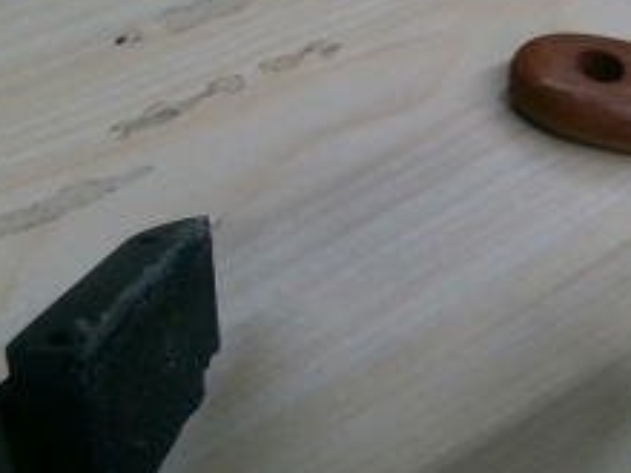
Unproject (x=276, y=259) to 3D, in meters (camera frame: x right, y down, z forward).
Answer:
(-0.007, 0.004, 0.122)

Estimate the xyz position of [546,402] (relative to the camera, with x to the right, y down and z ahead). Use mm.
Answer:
(41, 29, 106)

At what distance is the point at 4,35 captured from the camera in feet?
0.495

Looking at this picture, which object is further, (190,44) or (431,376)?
(190,44)

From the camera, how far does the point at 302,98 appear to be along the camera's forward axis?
138 mm

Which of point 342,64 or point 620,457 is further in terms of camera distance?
point 342,64

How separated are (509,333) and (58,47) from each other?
11.7 centimetres

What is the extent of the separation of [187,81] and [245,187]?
0.031m

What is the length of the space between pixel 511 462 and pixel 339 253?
4.9 cm

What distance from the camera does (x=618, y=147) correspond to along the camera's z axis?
0.404 ft

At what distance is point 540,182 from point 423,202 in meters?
0.025

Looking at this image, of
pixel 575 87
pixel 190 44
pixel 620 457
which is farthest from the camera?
pixel 190 44

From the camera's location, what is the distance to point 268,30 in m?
0.147

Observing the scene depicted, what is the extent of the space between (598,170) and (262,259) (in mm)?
72

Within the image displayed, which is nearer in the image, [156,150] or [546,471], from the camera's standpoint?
[546,471]

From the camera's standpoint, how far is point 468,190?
125mm

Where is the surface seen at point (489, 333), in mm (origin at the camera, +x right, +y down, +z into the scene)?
(32, 18, 112)

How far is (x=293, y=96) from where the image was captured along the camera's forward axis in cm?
13.8

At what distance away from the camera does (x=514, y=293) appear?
115mm

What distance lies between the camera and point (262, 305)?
4.66 inches

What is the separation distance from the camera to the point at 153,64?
0.145 metres

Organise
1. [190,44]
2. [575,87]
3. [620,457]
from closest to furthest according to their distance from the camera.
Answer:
[620,457] → [575,87] → [190,44]

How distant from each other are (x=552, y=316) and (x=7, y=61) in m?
0.129
